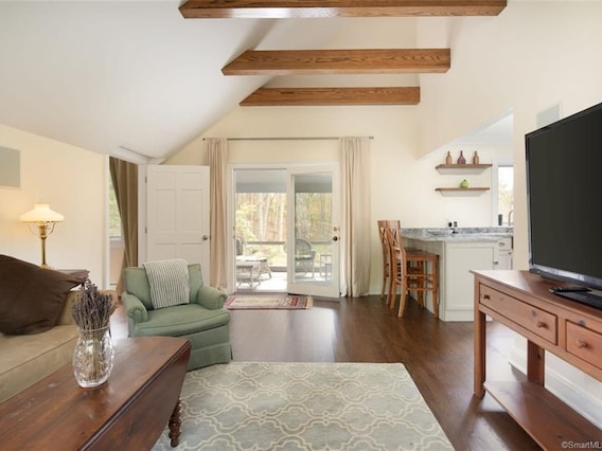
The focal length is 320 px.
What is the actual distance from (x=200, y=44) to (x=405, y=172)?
3.33 metres

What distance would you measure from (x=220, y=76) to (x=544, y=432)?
164 inches

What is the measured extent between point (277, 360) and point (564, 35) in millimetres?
3007

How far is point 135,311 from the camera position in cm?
232

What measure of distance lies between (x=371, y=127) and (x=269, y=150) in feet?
5.37

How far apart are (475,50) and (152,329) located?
3.76m

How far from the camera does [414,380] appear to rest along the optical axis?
7.44ft

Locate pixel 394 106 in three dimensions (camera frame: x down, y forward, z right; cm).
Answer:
(-186, 503, 147)

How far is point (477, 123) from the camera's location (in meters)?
3.08

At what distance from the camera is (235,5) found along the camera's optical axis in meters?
2.56

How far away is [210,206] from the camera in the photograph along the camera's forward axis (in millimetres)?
5020

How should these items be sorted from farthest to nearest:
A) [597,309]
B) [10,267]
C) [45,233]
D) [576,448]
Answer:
[45,233]
[10,267]
[576,448]
[597,309]

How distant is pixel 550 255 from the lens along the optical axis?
1622mm

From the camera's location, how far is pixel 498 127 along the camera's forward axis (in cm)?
441

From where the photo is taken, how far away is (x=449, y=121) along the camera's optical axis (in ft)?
12.3

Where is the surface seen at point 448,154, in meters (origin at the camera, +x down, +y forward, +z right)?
(-1.12, 4.98, 2.31)

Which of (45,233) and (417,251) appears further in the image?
(417,251)

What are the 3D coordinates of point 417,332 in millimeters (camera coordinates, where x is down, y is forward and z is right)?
(1082, 3228, 1173)

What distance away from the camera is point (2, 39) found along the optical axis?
7.29 feet

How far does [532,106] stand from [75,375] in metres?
3.10

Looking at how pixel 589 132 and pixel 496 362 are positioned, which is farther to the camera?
pixel 496 362

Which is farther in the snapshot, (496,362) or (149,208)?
(149,208)

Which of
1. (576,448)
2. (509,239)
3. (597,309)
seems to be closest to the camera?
(597,309)
